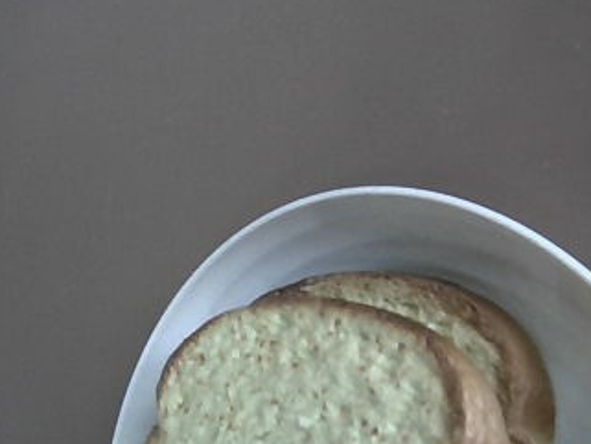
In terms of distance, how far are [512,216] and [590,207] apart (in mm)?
21

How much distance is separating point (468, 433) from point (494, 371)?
0.025 metres

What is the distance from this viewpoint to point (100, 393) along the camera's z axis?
13.16 inches

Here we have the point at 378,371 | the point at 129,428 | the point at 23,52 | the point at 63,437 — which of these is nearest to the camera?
the point at 378,371

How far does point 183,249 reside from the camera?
309 mm

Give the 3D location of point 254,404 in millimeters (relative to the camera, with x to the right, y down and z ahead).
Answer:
(-10, 44, 205)

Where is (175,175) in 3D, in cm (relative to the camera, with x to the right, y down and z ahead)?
(-4.4, -1.7, 31.6)

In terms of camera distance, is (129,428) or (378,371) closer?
(378,371)

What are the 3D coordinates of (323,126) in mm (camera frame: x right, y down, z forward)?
(9, -30, 268)

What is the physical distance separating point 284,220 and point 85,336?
5.58 inches

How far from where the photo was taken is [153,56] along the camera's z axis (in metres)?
0.334

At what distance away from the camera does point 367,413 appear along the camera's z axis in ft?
0.611

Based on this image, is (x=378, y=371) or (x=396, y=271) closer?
(x=378, y=371)

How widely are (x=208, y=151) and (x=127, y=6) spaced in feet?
0.280

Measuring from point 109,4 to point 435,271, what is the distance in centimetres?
20.8

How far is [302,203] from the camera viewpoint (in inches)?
9.19

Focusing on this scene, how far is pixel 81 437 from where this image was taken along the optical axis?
1.115 ft

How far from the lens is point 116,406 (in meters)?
0.326

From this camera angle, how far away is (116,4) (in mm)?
355

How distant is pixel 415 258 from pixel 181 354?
0.067 metres

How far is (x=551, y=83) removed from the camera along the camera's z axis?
0.706ft

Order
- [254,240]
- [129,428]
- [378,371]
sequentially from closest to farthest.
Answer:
[378,371]
[254,240]
[129,428]

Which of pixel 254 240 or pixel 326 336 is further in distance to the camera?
pixel 254 240
